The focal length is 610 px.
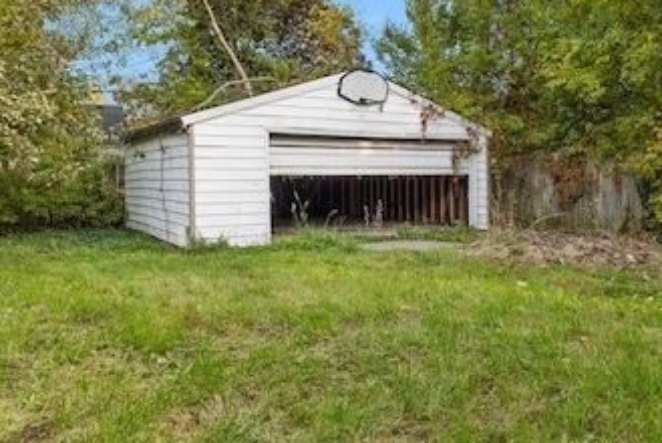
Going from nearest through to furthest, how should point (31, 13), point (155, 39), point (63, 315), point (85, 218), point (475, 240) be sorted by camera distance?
point (63, 315)
point (475, 240)
point (31, 13)
point (85, 218)
point (155, 39)

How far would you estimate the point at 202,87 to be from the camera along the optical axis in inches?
746

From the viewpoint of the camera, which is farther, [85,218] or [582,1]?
[85,218]

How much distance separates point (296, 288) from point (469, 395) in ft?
8.49

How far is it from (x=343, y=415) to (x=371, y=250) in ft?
17.9

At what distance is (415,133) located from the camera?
10050mm

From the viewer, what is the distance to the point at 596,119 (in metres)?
10.1

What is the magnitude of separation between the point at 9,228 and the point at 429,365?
10.2 meters

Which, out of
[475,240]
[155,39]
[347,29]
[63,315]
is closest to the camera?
[63,315]

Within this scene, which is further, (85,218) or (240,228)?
(85,218)

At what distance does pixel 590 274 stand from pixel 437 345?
3156 mm

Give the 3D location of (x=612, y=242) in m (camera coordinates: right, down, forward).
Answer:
(3.63, 0.28, 7.47)

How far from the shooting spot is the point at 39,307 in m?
4.77

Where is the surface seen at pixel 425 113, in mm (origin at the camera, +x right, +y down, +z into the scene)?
(1605, -1799, 9985)

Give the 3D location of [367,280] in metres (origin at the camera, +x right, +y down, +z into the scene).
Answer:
(0.36, 0.53, 5.62)

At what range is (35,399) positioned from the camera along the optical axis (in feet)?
9.99

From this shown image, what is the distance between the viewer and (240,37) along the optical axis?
19.6 metres

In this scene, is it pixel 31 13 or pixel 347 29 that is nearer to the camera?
pixel 31 13

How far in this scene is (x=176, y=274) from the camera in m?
6.25

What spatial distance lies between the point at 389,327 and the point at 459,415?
4.45ft

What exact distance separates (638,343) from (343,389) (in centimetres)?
180

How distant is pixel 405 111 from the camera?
390 inches

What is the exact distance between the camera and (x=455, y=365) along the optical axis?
3255 mm
